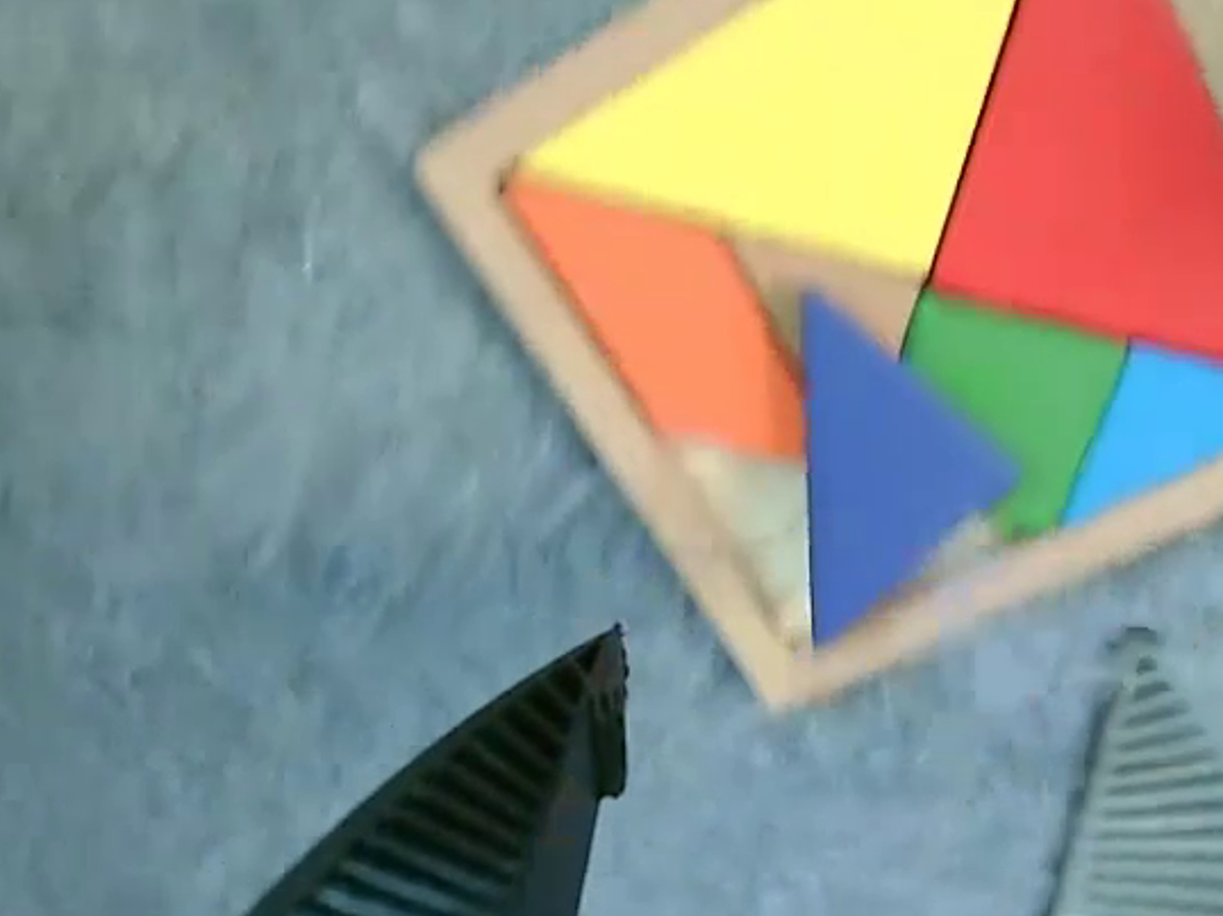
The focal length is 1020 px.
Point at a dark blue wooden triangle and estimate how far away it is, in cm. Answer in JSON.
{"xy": [889, 476], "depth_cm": 17.3}
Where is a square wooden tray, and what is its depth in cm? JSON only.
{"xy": [644, 451], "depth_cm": 18.0}
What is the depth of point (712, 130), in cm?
15.9
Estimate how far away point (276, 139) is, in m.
0.173
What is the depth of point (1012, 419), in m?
0.171
